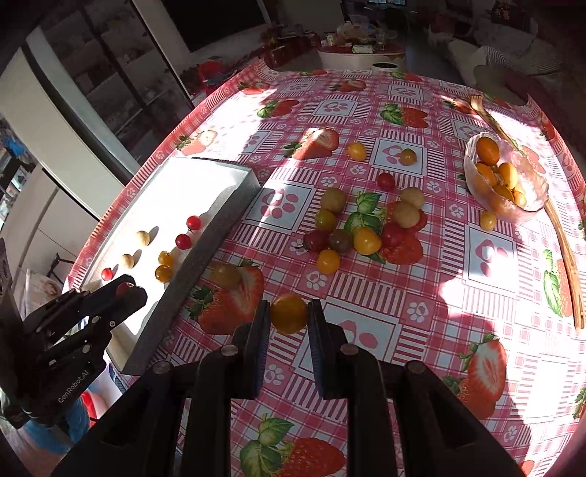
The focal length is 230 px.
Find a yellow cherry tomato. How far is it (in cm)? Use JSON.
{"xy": [289, 313], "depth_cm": 11.7}
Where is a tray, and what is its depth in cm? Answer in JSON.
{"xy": [205, 253], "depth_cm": 23.6}
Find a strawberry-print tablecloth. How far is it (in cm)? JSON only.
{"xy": [403, 330], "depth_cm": 16.0}
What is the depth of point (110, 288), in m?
0.145
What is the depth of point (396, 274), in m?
0.184
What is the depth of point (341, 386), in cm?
6.7
